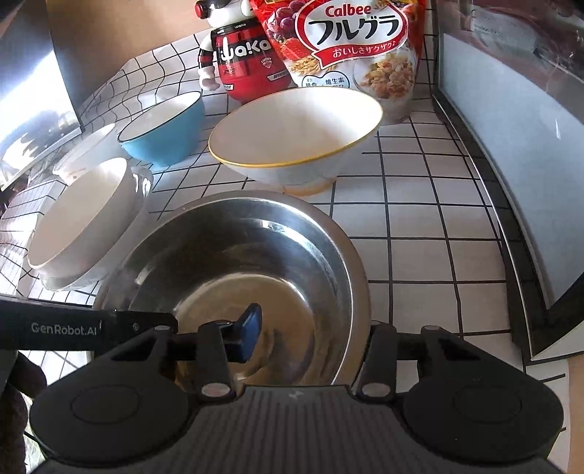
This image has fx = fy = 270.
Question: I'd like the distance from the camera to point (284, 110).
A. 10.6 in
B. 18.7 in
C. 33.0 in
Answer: A

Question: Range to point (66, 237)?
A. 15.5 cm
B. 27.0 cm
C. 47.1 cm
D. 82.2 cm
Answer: B

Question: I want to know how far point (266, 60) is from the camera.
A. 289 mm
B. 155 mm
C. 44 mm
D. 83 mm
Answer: A

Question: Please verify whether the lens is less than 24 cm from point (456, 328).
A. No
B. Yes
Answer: B

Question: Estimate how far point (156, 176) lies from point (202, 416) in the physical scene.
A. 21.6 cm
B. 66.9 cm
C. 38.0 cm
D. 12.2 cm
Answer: C

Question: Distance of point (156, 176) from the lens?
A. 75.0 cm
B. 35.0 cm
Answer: B

